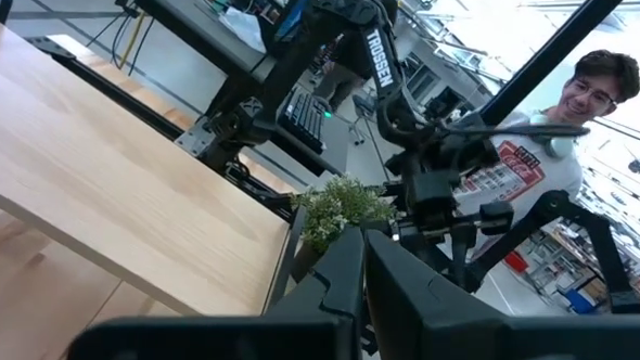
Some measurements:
Q: When you look at this photo, can you tell me which of the two, the spot at pixel (212, 181) or the person seen at (551, 177), is positioned farther away from the camera that took it?
A: The person seen at (551, 177)
Q: Could you estimate how far the spot at pixel (526, 177) is from the camera?
A: 123.6 cm
Q: Could you estimate how far the spot at pixel (97, 16) is from the camera?
A: 292.3 cm
Q: Is the spot at pixel (2, 322) nearer the camera than the spot at pixel (107, 37), or is it the reverse?
A: The spot at pixel (2, 322)
Q: Answer this for the image: the spot at pixel (46, 207) closer to the camera than the spot at pixel (346, 296)?
A: No
Q: Say how far the person seen at (551, 177) is from the spot at pixel (107, 37).
A: 313.4 cm
